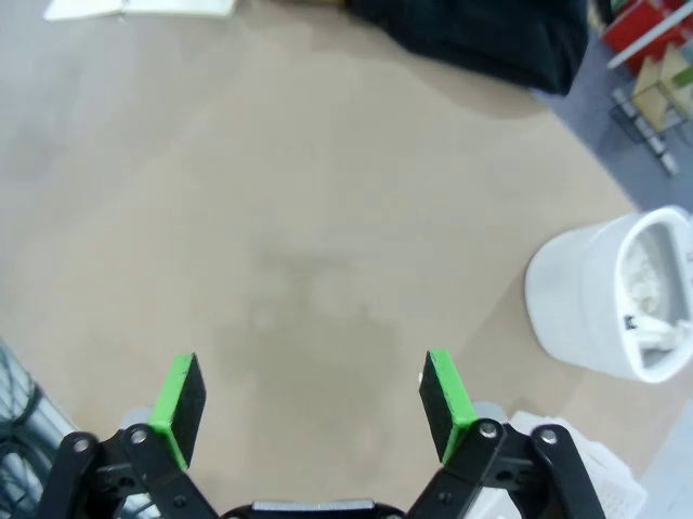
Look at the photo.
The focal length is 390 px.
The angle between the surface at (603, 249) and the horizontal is 90°.
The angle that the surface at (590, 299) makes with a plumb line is 1°.
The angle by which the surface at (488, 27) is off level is 43°.
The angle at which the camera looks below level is 84°.
